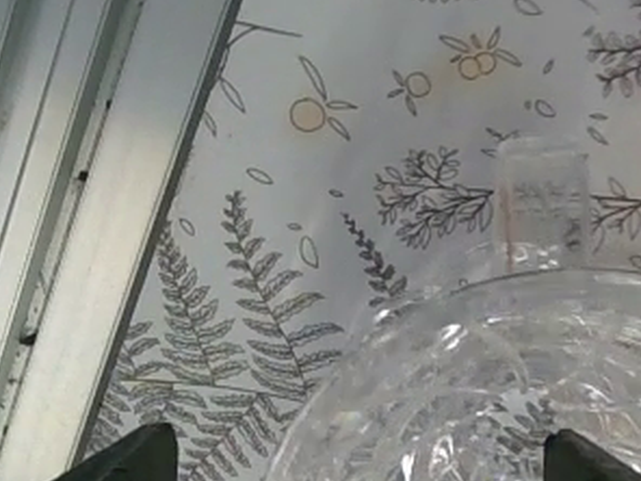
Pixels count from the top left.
Euclidean distance the surface at column 483, row 306 to the surface at column 174, row 5	10.7 cm.
line length the surface at column 165, row 7 to the surface at column 258, row 373	9.6 cm.
depth at the surface at column 165, row 7	22.1 cm.
